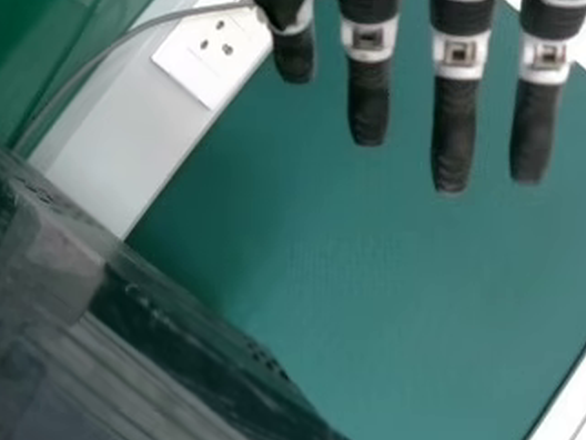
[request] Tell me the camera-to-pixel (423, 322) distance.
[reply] 0.613 metres
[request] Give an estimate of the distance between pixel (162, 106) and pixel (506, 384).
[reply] 0.387 metres
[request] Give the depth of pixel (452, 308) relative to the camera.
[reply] 0.614 metres
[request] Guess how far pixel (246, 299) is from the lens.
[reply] 0.606 metres
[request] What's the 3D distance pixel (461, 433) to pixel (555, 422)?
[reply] 0.087 metres
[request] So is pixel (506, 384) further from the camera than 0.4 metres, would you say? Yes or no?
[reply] yes
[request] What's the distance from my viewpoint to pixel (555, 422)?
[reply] 0.610 metres
